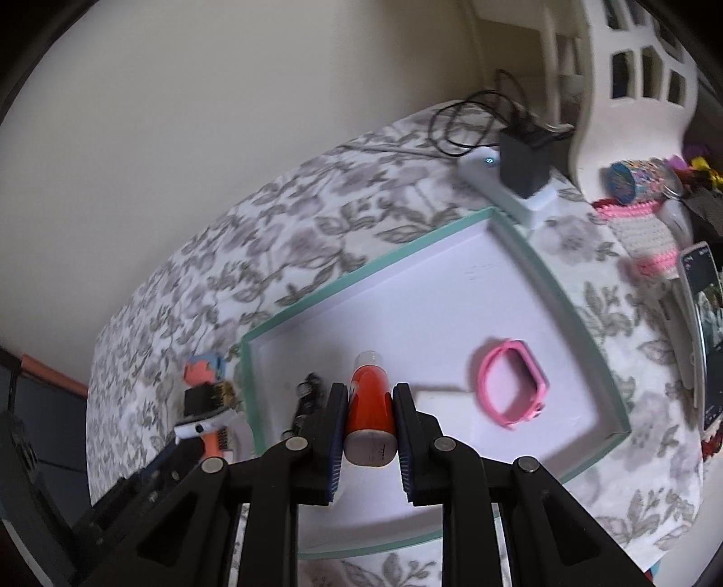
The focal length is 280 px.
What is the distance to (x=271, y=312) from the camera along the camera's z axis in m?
0.320

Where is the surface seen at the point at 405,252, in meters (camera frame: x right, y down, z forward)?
(0.036, -0.062, 0.253)

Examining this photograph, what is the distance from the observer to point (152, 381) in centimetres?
38.0

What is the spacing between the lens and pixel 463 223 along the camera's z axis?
0.242 m

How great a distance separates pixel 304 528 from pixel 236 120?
0.591m

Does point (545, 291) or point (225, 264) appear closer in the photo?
point (545, 291)

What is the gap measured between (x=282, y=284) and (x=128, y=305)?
0.604m

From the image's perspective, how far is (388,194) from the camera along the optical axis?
12.60 inches

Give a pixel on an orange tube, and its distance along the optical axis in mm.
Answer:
(371,398), 109 mm

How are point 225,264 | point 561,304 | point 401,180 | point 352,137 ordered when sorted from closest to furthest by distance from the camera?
1. point 561,304
2. point 401,180
3. point 225,264
4. point 352,137

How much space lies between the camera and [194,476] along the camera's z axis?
0.057 metres

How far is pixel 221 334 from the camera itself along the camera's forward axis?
342 mm

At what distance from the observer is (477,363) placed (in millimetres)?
212

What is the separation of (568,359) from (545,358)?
2.2 cm

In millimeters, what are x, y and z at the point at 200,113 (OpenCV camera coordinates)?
(-288, -356, 319)

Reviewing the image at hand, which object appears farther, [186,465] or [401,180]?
[401,180]

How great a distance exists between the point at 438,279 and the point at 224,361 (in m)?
0.273

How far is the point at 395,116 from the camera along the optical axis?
420 mm
